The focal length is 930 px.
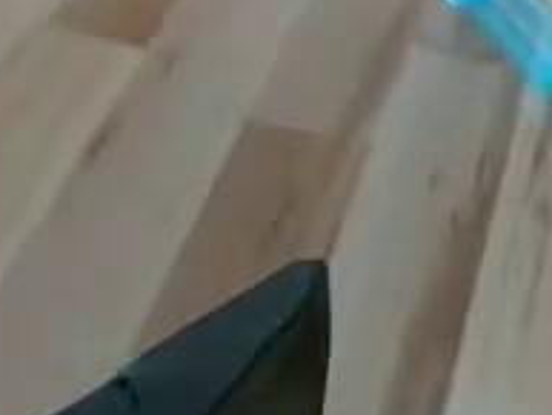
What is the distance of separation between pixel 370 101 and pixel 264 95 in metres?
0.036

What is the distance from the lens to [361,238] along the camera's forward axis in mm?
287

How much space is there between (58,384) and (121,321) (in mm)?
23

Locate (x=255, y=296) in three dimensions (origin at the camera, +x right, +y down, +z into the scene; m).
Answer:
(-0.002, 0.009, 0.097)

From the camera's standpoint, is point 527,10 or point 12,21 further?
point 12,21

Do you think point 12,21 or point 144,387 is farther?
point 12,21

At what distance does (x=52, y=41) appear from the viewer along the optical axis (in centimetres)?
34.4

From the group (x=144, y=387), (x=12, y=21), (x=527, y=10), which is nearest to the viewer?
(x=144, y=387)

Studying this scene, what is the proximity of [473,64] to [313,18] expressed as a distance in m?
0.062

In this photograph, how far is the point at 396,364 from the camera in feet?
0.862

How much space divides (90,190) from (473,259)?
0.396ft

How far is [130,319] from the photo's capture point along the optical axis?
0.912 feet

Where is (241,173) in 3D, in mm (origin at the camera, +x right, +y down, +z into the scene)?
(-9, -11, 305)

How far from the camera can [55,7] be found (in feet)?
1.161

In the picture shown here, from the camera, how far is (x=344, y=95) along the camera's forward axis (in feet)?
1.055

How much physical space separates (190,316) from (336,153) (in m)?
0.072

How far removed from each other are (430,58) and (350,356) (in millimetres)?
120

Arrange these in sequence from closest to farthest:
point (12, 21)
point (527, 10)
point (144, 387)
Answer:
1. point (144, 387)
2. point (527, 10)
3. point (12, 21)

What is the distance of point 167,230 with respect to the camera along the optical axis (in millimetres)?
295

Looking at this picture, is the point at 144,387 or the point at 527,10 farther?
the point at 527,10

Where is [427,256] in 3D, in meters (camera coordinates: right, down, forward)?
(0.047, 0.015, 0.282)

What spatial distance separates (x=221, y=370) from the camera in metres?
0.079

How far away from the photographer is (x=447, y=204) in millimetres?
293
